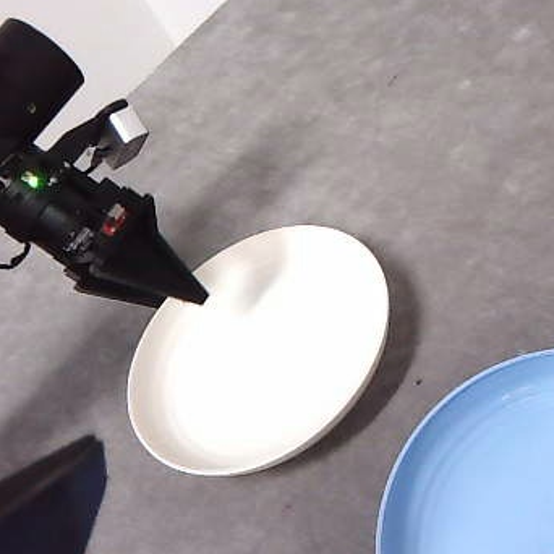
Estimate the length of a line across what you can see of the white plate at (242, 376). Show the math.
True span ≈ 19.5 cm
Edge pixels: (155, 456), (365, 247)
Span in pixels = √((365 − 155)² + (456 − 247)²) = 296 px
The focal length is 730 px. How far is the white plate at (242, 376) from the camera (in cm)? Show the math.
Distance = focal length × true span ÷ span in pixels = 730 × 19.5 ÷ 296 = 48.1 cm
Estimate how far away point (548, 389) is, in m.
0.408
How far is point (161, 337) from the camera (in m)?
0.540
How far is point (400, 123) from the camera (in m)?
0.627
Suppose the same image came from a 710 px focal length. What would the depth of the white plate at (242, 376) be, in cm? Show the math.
Distance = focal length × true span ÷ span in pixels = 710 × 19.5 ÷ 296 = 46.8 cm
